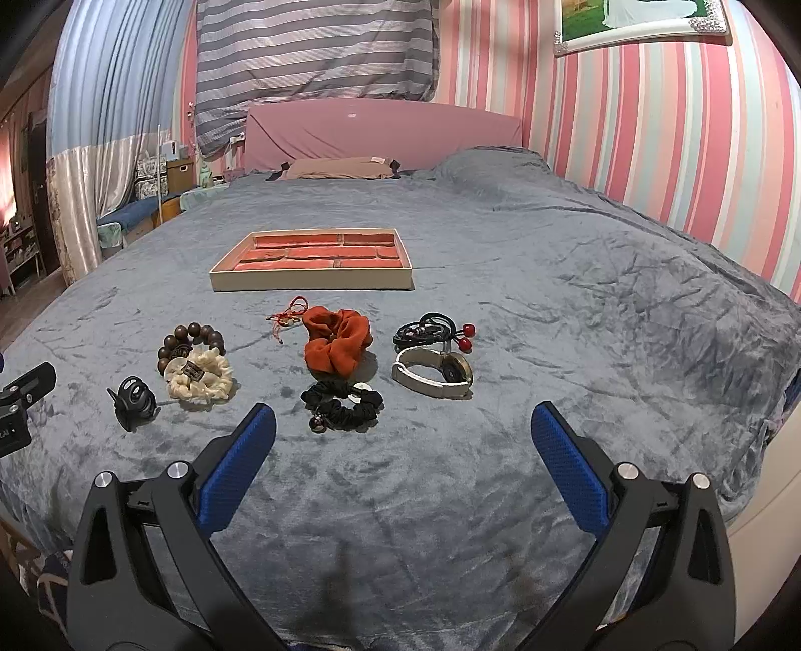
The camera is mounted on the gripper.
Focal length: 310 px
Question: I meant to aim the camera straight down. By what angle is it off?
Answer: 56°

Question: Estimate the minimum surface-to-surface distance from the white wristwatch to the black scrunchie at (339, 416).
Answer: 0.035 m

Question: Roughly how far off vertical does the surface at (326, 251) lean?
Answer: 89°

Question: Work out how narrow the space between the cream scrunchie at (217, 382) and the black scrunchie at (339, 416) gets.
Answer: 0.072 m

